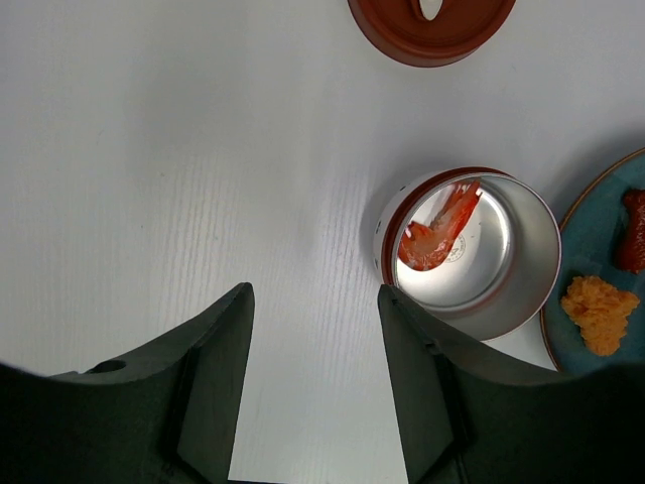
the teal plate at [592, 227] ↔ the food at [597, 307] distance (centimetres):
6.1
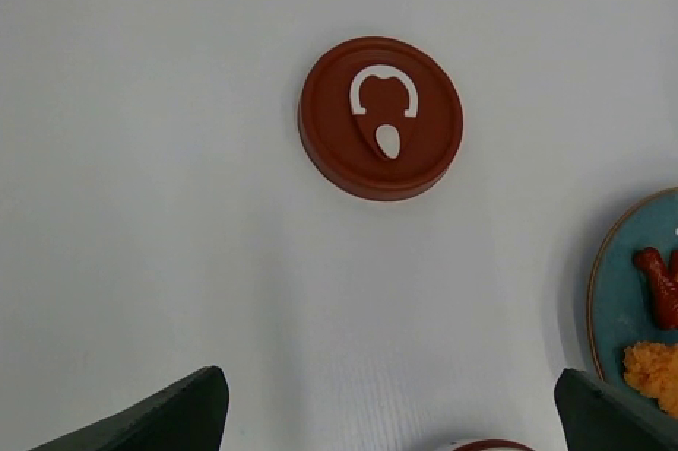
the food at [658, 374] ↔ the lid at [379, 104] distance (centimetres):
26.1
